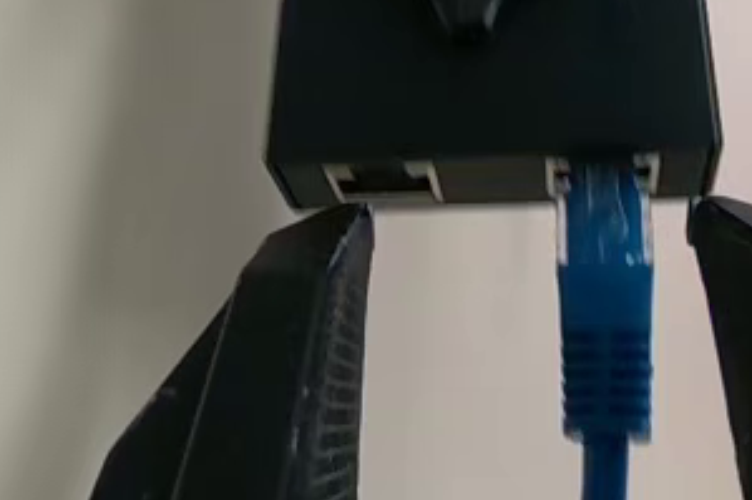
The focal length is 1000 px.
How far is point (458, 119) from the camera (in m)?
0.12
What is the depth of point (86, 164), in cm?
17.3
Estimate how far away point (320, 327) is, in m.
0.07
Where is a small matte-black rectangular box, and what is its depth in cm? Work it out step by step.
Pixel: (393, 111)
Endpoints: (281, 40), (706, 26)
Size in pixels = √((706 - 281)² + (40 - 26)²) = 425 px
Physical size ≈ 5.2 cm
Depth = focal length · physical size / size in pixels = 1000 · 5.2 / 425 = 12.2 cm
